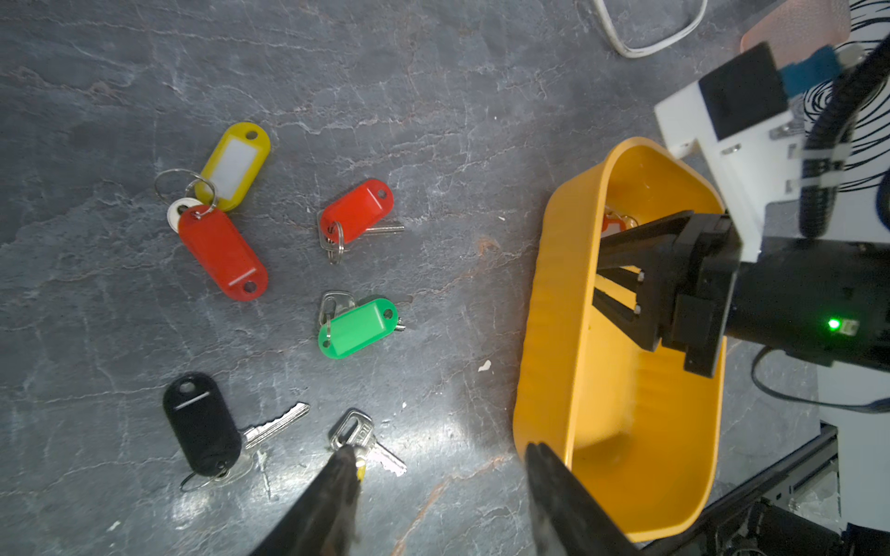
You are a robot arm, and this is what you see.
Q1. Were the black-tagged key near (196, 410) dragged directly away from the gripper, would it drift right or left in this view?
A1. left

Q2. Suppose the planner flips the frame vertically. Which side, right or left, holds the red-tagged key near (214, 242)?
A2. left

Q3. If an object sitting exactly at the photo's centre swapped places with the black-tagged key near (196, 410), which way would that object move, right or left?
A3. left

